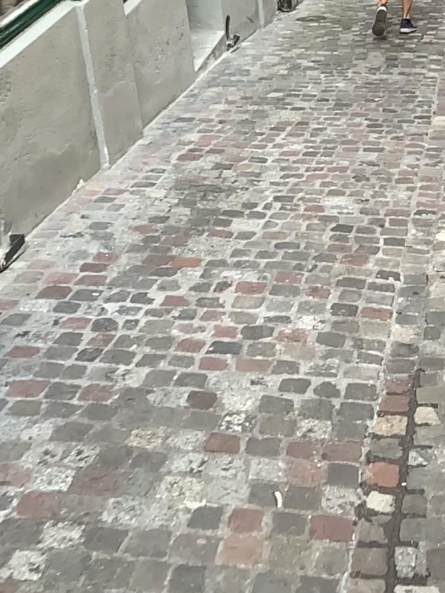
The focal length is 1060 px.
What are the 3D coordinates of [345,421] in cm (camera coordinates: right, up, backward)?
(32, -32, -283)

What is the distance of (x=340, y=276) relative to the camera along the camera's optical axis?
3652 millimetres

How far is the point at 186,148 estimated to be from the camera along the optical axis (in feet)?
16.3

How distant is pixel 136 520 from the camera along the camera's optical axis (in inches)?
97.8

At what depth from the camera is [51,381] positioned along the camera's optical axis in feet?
10.1

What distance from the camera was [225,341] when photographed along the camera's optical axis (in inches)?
128

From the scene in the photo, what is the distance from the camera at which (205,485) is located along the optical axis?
259 centimetres

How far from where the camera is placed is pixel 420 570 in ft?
7.46

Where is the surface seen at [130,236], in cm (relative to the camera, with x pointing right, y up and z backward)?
(-34, 23, -404)

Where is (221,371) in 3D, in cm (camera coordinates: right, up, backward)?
(0, -21, -310)

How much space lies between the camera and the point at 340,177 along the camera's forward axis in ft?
14.9

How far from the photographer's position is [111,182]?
180 inches
